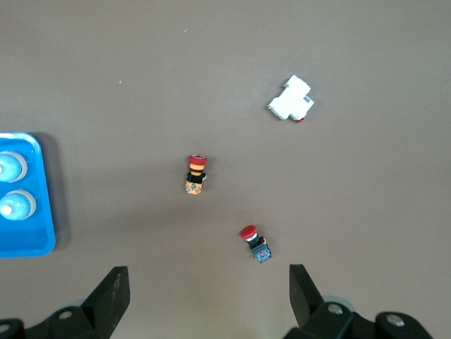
Prompt: Which side edge of the image is the white breaker not nearer to than the yellow-and-red button at (195, 174), right or left?
[A] left
[B] right
Response: A

Prompt: After the yellow-and-red button at (195, 174) and the white breaker trade places, the yellow-and-red button at (195, 174) ends up on which side of where it started in the image, right or left?
[A] left
[B] right
Response: B

Prompt: If you convert top-origin pixel y to y-up coordinates using y' = height - y, which has the smaller y', the yellow-and-red button at (195, 174) or the white breaker?
[A] the yellow-and-red button
[B] the white breaker
Response: A

